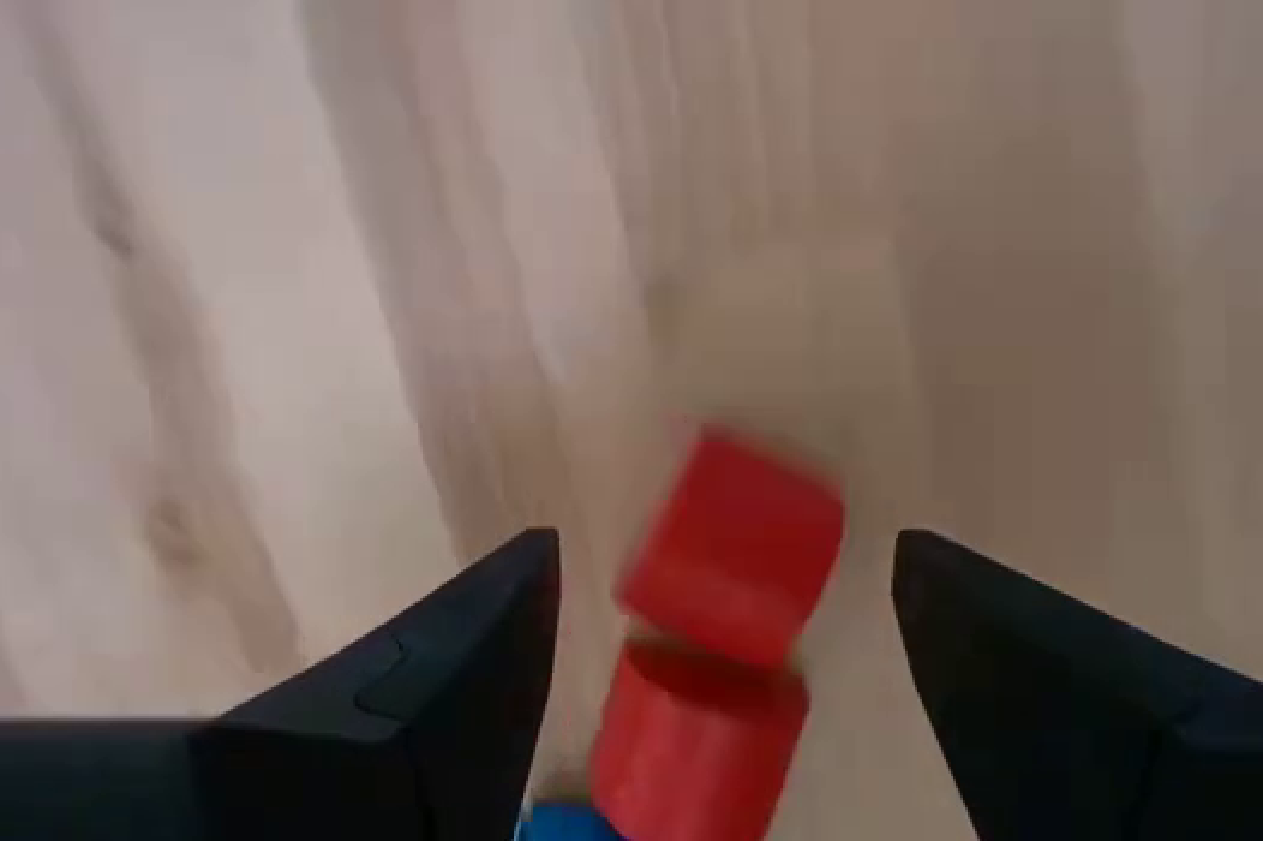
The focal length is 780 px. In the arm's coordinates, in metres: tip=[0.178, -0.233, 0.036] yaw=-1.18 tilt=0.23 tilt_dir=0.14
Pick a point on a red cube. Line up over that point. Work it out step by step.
Red cube: pixel (733, 544)
Where the gripper would land: (704, 532)
Offset right in the image ≈ 0.005 m
Offset up in the image ≈ -0.002 m
Image right, in the arm's axes = (cos(yaw), sin(yaw)) = (cos(-1.18), sin(-1.18)) = (0.381, -0.925)
Image up, in the arm's axes = (-sin(yaw), cos(yaw)) = (0.925, 0.381)
Move = offset right × image right + offset up × image up = 0.005 × (0.381, -0.925) + (-0.002) × (0.925, 0.381) = (0.000, -0.005) m
Target = tip + move = (0.178, -0.233) + (0.000, -0.005) = (0.178, -0.238) m
Length of the move = √(0.000² + (-0.005)²) = 0.005 m
Lined up already (within 0.02 m)? 0.005 < 0.02, so yes
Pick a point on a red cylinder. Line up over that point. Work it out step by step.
Red cylinder: pixel (697, 748)
Where the gripper would land: (704, 532)
Offset right in the image ≈ -0.001 m
Offset up in the image ≈ -0.039 m
Image right, in the arm's axes = (cos(yaw), sin(yaw)) = (cos(-1.18), sin(-1.18)) = (0.381, -0.925)
Image up, in the arm's axes = (-sin(yaw), cos(yaw)) = (0.925, 0.381)
Move = offset right × image right + offset up × image up = -0.001 × (0.381, -0.925) + (-0.039) × (0.925, 0.381) = (-0.036, -0.014) m
Target = tip + move = (0.178, -0.233) + (-0.036, -0.014) = (0.142, -0.247) m
Length of the move = √((-0.036)² + (-0.014)²) = 0.039 m
Lined up already (within 0.02 m)? 0.039 ≥ 0.02, so no
